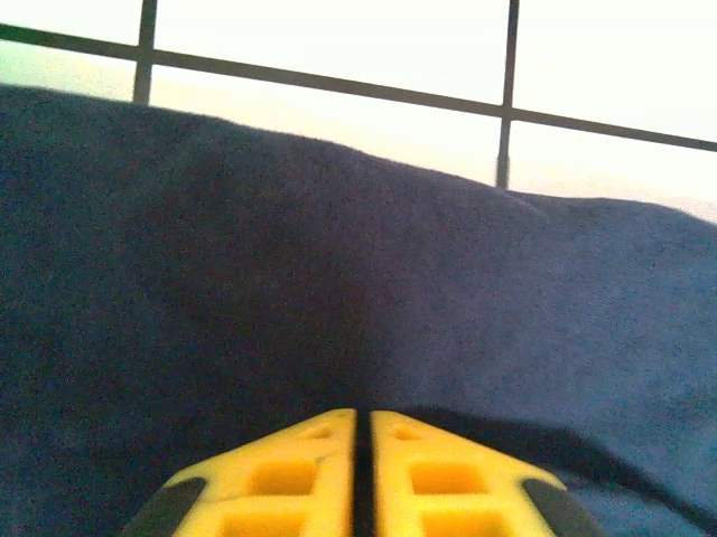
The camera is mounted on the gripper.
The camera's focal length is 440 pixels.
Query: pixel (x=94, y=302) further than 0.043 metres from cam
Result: yes
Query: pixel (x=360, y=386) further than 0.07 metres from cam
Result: yes
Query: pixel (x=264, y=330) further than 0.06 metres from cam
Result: yes
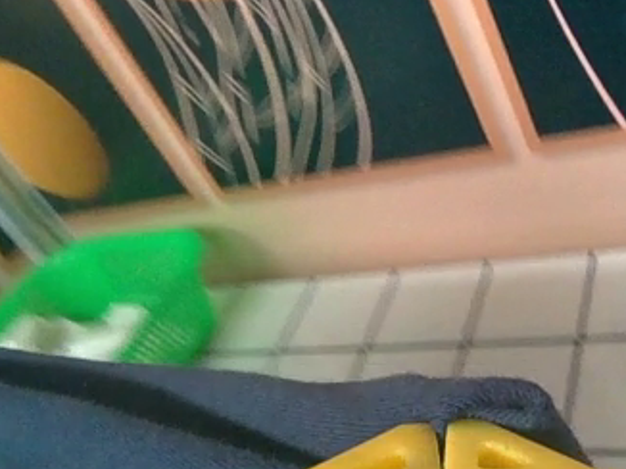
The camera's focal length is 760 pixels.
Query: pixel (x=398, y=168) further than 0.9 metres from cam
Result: no
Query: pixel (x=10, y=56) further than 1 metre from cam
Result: no
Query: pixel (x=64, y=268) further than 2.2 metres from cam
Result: no
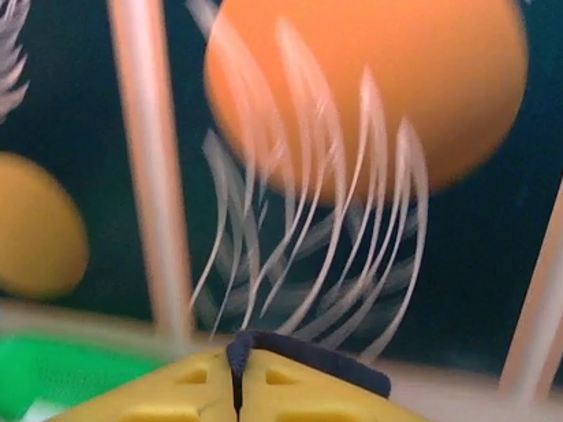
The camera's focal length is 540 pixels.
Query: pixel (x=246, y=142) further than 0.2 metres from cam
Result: yes
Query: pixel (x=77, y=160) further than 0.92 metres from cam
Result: no
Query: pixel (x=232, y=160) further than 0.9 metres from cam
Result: no
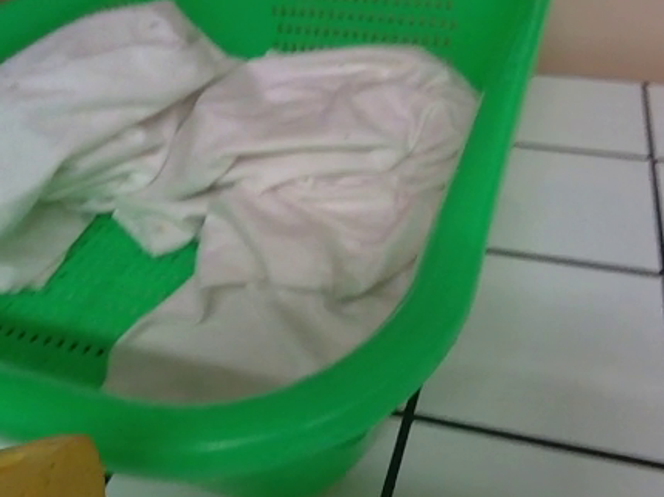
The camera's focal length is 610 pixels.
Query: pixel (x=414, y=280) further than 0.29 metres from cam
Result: no
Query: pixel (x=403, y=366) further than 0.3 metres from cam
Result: no
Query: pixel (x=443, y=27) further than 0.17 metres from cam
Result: yes
